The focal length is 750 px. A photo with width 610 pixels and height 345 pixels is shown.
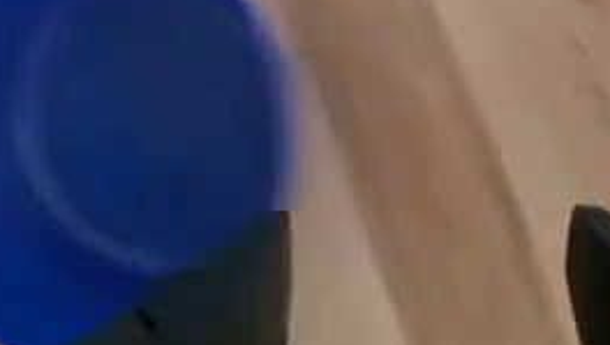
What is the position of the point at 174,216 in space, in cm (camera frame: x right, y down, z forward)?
(-3.8, 1.2, 22.7)

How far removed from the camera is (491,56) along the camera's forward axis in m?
0.19

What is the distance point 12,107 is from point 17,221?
0.112 ft

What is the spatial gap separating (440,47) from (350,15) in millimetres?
26

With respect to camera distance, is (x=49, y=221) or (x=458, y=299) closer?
(x=458, y=299)

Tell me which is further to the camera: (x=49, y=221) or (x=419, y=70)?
(x=49, y=221)

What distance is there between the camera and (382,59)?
8.01 inches

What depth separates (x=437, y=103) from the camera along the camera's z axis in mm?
201

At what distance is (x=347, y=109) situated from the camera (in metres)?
0.21

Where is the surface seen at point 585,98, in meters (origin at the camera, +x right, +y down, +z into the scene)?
(0.073, -0.019, 0.189)

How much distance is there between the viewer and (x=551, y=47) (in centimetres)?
18.9

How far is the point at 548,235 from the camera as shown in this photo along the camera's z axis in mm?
197

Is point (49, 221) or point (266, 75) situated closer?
point (266, 75)

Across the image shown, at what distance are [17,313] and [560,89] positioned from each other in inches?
6.00

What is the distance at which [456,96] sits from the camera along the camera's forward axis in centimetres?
19.9

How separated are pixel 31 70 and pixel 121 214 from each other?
0.167ft

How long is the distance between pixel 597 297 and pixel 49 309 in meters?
0.16

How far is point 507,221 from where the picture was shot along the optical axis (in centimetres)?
20.0

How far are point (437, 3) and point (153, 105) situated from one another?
0.287 feet

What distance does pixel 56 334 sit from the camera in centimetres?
20.2

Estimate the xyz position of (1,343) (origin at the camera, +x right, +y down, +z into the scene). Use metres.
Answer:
(-0.074, 0.042, 0.195)
